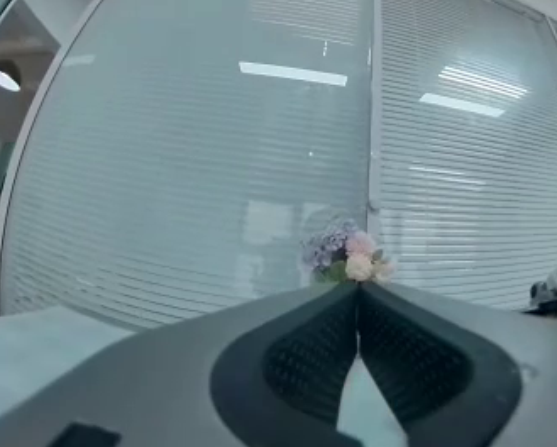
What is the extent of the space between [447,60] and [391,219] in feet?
2.07

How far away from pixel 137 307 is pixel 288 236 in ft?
1.38

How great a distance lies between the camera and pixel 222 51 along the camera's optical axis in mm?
680

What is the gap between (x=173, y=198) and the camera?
0.66 m

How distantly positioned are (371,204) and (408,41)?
2.016 ft

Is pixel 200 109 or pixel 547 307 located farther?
pixel 200 109

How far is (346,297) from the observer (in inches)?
4.23

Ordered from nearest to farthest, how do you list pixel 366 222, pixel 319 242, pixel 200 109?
pixel 319 242, pixel 366 222, pixel 200 109

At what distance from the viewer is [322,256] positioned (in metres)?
0.49

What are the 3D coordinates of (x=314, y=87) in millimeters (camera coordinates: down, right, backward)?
(-384, 86, -654)

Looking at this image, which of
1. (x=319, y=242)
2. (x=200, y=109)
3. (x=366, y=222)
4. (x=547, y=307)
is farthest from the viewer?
(x=200, y=109)

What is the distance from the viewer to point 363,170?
63.0 cm

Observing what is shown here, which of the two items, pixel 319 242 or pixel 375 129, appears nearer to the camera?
pixel 319 242

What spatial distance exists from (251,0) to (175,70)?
0.36 m

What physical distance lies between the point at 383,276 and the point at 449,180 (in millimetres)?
402

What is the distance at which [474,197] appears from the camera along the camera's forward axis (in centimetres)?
60.1

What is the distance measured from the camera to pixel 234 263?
0.64 m

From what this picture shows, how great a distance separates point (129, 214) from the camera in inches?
26.21

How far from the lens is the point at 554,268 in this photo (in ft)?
1.83

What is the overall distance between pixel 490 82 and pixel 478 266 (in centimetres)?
68.3

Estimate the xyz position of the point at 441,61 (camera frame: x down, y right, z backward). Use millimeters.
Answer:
(-549, 541, -634)

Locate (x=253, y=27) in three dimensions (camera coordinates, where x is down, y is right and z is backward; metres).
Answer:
(-0.606, -0.118, -0.680)

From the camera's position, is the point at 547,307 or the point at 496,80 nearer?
the point at 547,307
